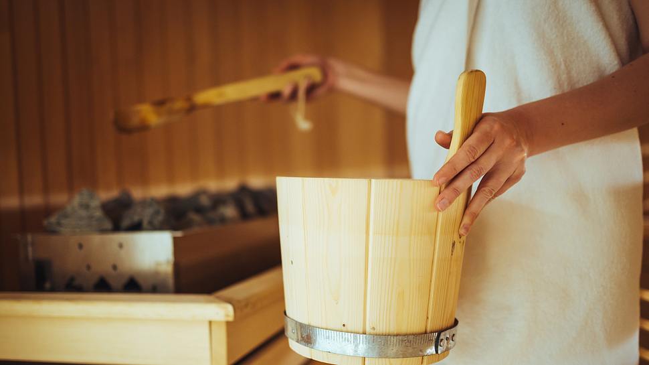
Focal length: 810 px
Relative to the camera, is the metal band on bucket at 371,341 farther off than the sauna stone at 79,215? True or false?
False
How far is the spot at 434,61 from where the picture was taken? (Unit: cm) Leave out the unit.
127.8
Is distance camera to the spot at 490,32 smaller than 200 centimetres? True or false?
True
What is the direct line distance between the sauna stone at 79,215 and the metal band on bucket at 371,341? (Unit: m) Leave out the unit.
0.832
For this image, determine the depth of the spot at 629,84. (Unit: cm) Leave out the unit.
104.5
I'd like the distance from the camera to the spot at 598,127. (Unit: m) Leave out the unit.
1.047
